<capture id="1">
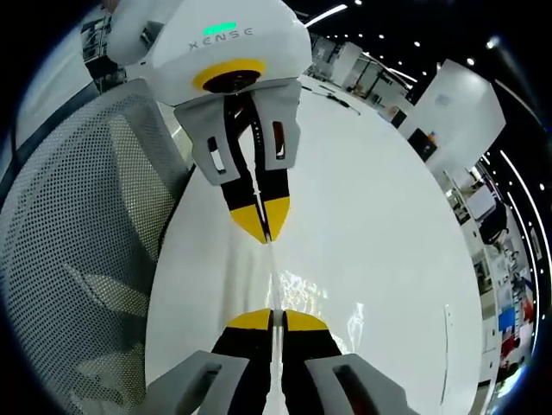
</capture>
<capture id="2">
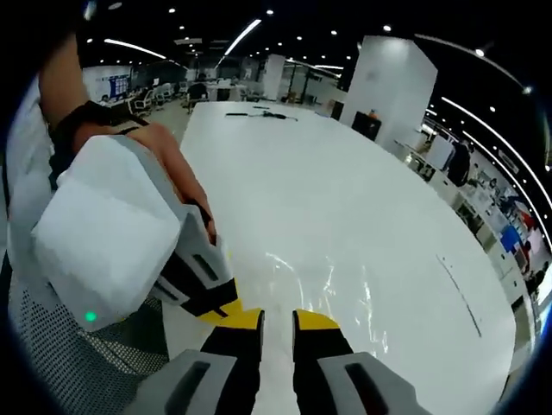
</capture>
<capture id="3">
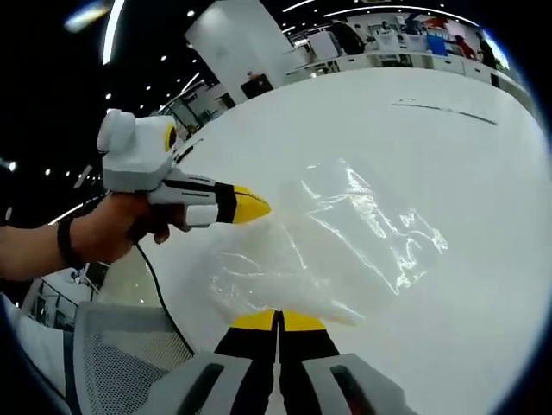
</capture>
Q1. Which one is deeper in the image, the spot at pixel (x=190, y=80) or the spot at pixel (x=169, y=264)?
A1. the spot at pixel (x=190, y=80)

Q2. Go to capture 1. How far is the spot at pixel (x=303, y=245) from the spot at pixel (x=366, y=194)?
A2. approximately 8.9 inches

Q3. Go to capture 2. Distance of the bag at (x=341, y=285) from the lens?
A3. approximately 9.2 inches

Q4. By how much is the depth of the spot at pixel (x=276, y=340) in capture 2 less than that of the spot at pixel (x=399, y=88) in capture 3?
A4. 6.6 inches

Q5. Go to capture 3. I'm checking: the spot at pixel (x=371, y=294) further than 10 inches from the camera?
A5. no

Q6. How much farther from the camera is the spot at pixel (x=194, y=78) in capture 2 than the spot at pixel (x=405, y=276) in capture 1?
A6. 122.1 inches

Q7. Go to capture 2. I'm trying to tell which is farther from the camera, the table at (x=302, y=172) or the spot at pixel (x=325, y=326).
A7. the table at (x=302, y=172)

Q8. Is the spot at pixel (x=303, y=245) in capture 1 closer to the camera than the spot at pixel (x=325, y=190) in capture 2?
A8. yes

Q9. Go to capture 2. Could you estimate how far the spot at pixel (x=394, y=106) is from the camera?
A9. approximately 64.0 inches

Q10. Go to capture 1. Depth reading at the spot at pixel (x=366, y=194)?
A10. approximately 14.3 inches

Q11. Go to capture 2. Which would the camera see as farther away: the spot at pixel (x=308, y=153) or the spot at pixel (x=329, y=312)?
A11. the spot at pixel (x=308, y=153)

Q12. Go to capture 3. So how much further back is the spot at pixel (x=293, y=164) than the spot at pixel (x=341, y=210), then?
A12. approximately 4.1 inches

